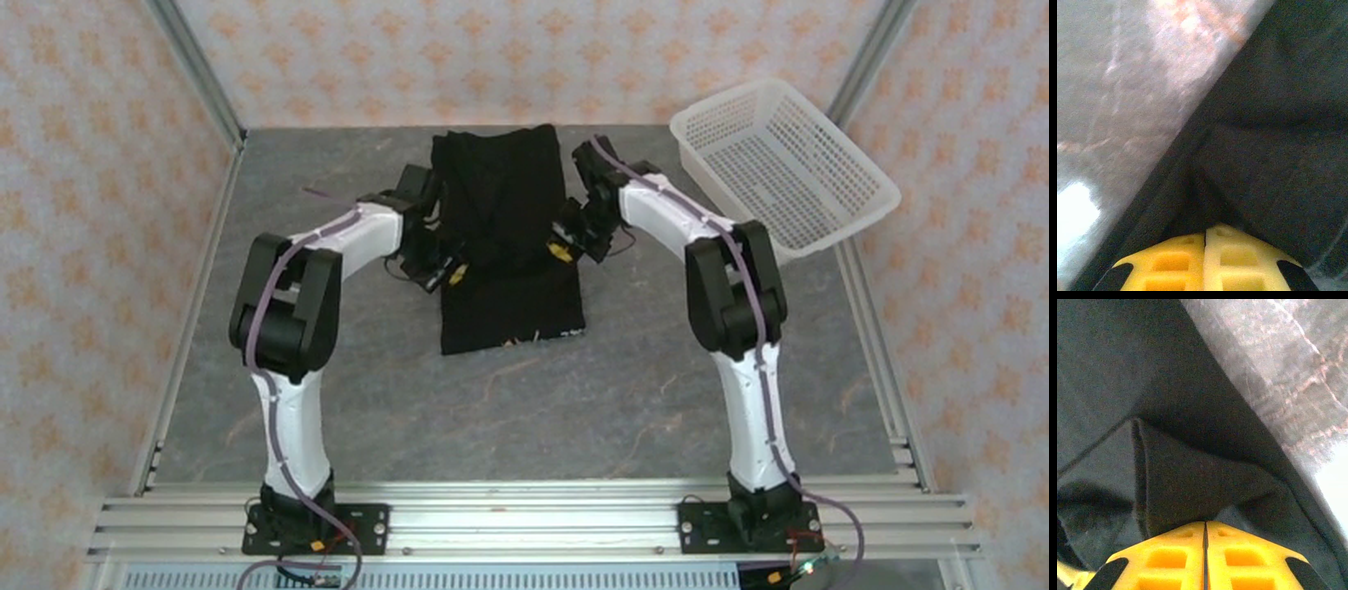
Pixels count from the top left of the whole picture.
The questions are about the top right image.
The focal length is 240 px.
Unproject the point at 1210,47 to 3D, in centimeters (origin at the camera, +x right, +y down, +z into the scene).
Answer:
(0.2, -2.8, 6.8)

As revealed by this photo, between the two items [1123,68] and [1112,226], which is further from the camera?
[1112,226]

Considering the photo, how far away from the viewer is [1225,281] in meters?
0.06

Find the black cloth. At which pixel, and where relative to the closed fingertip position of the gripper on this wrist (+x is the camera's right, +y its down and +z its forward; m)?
(1283,151), offset (0.024, -0.033, -0.019)

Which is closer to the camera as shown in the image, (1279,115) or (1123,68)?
(1123,68)

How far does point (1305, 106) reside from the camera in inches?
3.36

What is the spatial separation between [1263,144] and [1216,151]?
0.049 feet

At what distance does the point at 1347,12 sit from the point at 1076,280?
0.453 feet

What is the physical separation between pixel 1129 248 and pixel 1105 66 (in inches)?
2.33

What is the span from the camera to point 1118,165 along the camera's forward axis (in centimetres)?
7.5

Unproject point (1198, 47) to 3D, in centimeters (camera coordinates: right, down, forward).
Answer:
(-0.1, -2.8, 6.7)

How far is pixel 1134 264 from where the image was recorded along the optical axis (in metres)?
0.06

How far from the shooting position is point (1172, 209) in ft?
0.27

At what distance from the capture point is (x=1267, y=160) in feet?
0.24

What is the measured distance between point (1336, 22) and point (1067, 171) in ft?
0.32

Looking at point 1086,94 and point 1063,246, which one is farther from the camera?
point 1063,246

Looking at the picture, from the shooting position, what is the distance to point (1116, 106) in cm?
6.6

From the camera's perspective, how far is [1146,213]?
3.15 inches
